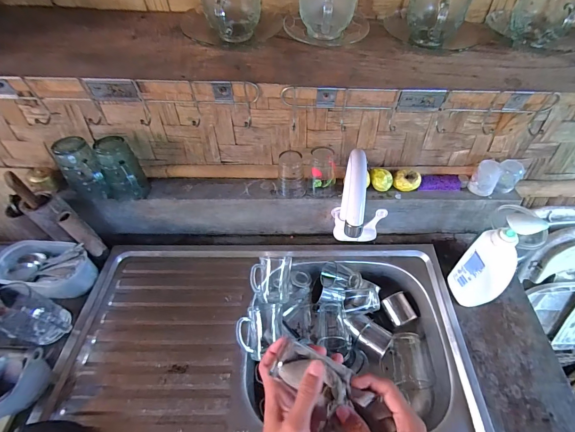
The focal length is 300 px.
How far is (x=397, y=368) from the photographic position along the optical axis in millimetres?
645

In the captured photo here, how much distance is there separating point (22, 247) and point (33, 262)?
0.176ft

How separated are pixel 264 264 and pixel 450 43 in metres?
0.516

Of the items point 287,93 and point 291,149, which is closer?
point 287,93

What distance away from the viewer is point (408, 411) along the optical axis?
0.328 metres

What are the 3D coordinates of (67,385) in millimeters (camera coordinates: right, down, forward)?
(-384, 294, 575)

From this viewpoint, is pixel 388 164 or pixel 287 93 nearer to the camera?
pixel 287 93

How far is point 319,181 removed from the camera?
0.630m

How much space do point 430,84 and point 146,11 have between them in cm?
45.7

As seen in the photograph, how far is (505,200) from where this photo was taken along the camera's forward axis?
62.2 cm

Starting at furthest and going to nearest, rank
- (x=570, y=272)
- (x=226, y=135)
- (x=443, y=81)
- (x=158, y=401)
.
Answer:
(x=570, y=272) → (x=226, y=135) → (x=158, y=401) → (x=443, y=81)

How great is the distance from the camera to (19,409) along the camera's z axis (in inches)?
20.44

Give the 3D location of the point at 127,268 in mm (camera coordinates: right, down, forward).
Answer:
(-359, 116, 717)

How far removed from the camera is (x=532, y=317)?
596 mm

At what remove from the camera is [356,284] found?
2.312ft

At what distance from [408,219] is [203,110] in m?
0.513

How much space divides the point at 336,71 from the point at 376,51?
3.36 inches

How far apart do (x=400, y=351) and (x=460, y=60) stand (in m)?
0.581

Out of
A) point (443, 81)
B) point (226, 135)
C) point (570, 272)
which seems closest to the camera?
point (443, 81)

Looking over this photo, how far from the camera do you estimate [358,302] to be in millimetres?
699

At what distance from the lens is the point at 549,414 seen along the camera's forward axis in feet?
1.652

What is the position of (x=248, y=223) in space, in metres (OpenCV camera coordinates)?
(-0.089, 0.015, 0.727)
